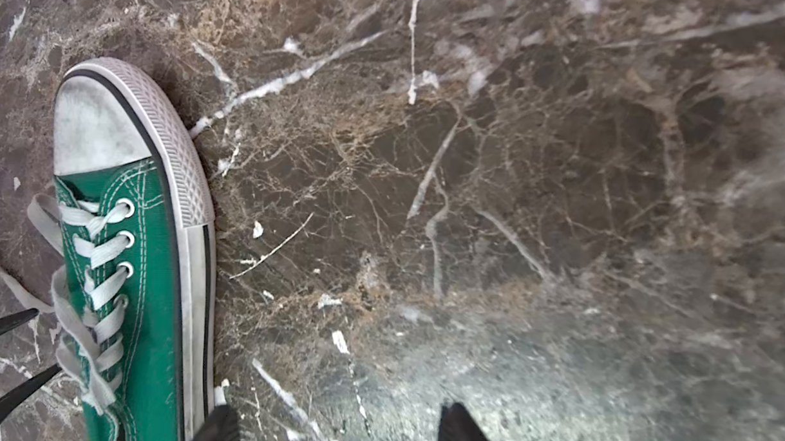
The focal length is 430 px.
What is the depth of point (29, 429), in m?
0.359
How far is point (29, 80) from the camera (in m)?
0.315
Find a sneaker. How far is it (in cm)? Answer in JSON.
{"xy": [131, 208], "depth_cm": 22.4}
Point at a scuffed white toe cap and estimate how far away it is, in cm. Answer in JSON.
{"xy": [101, 141], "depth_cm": 22.1}
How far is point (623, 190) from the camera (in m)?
0.153
